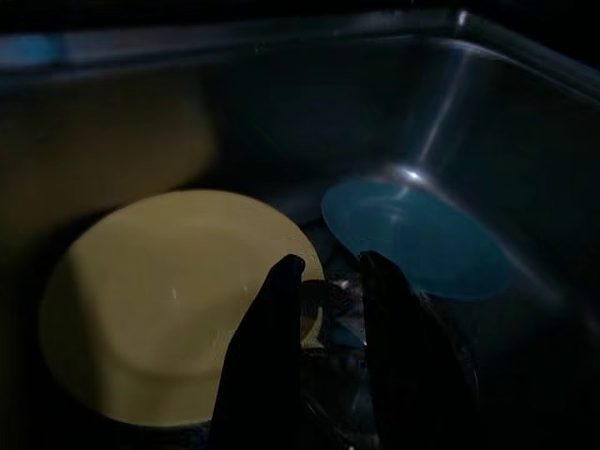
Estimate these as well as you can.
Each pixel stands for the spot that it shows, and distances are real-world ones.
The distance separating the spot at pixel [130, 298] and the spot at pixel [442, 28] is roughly 397 millimetres.
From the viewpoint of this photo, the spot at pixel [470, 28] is 409 millimetres away.
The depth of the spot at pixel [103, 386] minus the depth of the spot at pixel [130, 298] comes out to -50 millimetres.
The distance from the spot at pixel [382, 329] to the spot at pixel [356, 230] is 314 millimetres.
